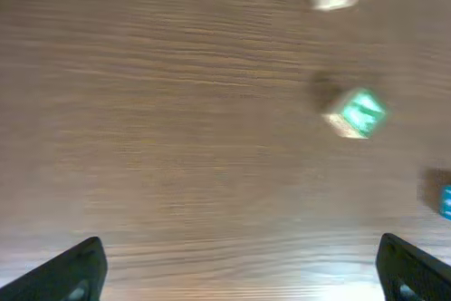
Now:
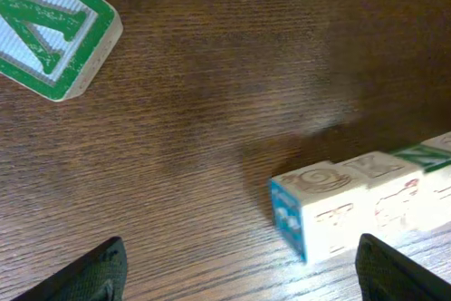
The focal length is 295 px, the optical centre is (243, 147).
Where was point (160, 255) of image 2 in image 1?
[362, 220]
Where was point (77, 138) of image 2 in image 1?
[344, 156]
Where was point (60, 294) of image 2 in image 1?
on the gripper
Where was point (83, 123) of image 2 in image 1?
[348, 151]
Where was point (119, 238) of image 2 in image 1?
on the gripper
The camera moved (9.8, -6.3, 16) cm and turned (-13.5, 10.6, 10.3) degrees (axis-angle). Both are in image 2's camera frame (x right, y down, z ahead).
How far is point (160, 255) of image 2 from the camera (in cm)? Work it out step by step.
In image 1: (362, 220)
Lens distortion: small
Without the rotation = (362, 220) rotated by (13.5, -10.6, -10.3) degrees = (305, 131)
Parallax in x = 305 - 160 = 145 px
Pixels from centre = 305 - 243 = 62 px
Depth = (focal length * move right - pixels from centre * move ahead) / parallax = (295 * 9.8 - 62 * 16) / 145 = (2891 - 992) / 145 = 1899 / 145 = 13.1 cm
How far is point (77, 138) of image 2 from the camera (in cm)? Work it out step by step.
In image 1: (344, 156)
Lens distortion: small
Without the rotation = (344, 156) rotated by (13.5, -10.6, -10.3) degrees = (282, 74)
Parallax in x = 282 - 77 = 205 px
Pixels from centre = 282 - 243 = 39 px
Depth = (focal length * move right - pixels from centre * move ahead) / parallax = (295 * 9.8 - 39 * 16) / 205 = (2891 - 624) / 205 = 2267 / 205 = 11.1 cm
